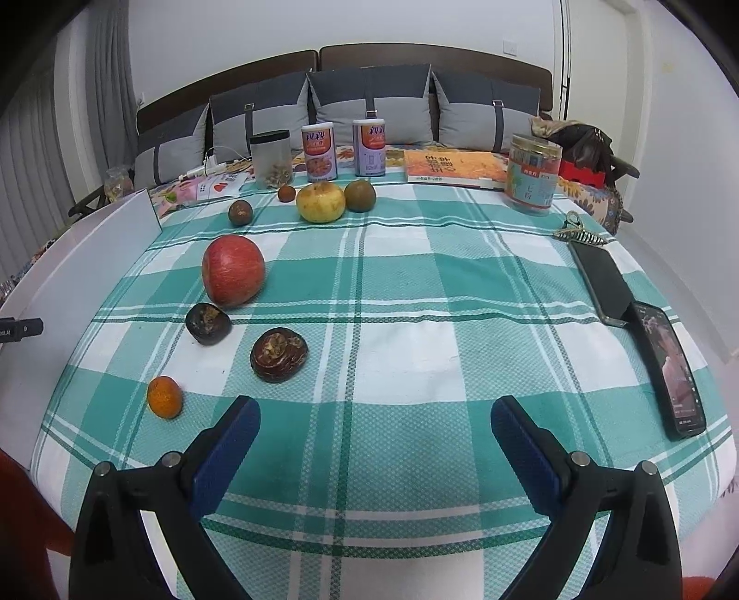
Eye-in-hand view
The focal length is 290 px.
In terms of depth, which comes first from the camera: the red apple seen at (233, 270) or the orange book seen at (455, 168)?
The red apple.

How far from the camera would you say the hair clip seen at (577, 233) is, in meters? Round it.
About 0.33 meters.

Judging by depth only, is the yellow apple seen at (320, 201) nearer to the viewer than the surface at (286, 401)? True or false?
False.

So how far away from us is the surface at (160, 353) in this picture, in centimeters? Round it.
About 22 centimeters.

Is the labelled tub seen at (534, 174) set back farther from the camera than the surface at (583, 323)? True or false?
True.

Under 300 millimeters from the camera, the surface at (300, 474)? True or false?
True.

